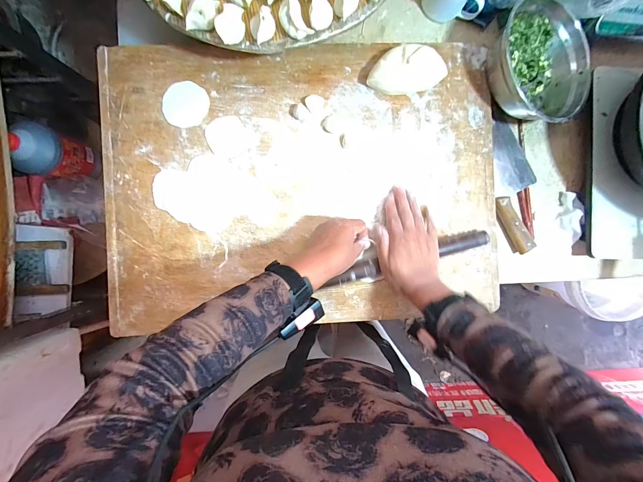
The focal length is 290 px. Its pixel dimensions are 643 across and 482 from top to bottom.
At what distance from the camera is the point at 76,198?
87.9cm

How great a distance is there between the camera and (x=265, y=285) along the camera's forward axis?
13.61 inches

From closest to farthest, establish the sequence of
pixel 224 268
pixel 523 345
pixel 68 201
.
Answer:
1. pixel 523 345
2. pixel 224 268
3. pixel 68 201

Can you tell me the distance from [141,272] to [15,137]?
597 mm

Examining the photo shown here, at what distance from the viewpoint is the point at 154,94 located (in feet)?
1.64

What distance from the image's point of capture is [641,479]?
0.20 meters

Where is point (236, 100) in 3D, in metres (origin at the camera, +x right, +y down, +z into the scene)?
(-0.147, -0.242, 0.508)

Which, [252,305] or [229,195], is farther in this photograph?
[229,195]

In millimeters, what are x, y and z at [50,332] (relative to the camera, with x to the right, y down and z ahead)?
(-617, 209, 671)

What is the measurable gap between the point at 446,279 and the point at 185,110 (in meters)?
0.54

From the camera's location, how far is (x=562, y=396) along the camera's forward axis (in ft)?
0.90

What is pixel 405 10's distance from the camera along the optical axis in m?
0.57

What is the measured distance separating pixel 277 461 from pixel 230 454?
0.04 m

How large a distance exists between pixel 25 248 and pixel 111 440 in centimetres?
79.5

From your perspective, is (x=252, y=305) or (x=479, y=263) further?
(x=479, y=263)

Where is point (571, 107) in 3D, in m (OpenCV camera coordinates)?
(0.453, -0.241, 0.531)

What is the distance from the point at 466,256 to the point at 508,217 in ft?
0.39

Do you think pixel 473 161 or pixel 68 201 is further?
pixel 68 201

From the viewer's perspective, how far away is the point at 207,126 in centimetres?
50.5

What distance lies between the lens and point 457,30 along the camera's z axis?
0.57m

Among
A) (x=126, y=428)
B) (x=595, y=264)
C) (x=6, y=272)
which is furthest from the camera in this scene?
(x=6, y=272)

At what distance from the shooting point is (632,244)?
536 millimetres

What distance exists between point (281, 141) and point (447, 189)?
307mm
